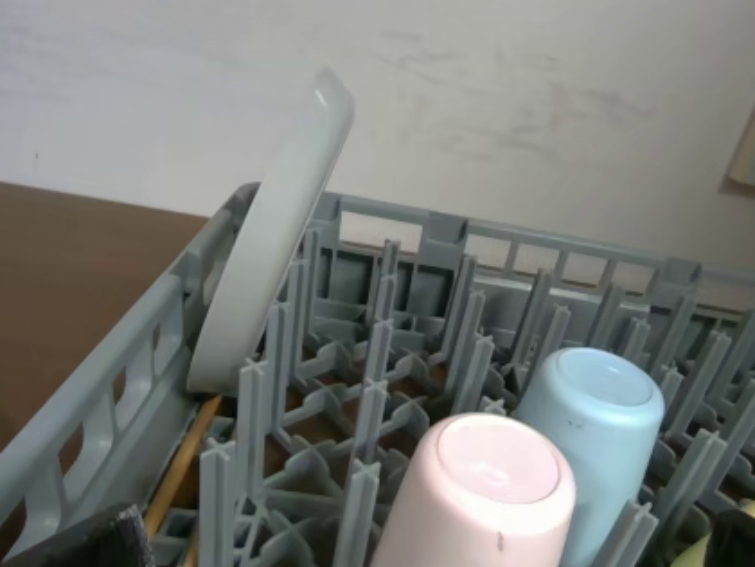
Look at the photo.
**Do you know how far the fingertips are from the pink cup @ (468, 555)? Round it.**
4 inches

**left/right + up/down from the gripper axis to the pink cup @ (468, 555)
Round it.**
right: 1 inch, down: 3 inches

